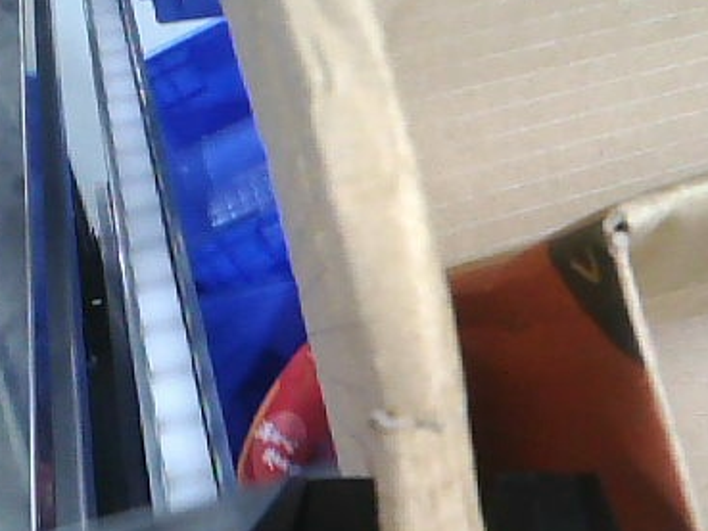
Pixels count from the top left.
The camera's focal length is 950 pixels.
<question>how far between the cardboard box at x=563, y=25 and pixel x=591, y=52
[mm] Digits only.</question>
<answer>12</answer>
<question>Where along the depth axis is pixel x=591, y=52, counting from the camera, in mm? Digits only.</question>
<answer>293</answer>
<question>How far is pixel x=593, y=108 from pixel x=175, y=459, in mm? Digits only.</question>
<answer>300</answer>
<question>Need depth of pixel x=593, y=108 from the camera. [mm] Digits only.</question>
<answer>291</answer>
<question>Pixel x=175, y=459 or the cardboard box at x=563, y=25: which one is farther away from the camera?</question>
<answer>pixel x=175, y=459</answer>
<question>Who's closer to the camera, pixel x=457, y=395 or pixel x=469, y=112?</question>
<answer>pixel x=457, y=395</answer>
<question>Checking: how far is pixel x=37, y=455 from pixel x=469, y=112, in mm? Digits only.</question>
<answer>290</answer>
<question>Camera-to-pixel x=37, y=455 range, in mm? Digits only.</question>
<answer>464</answer>
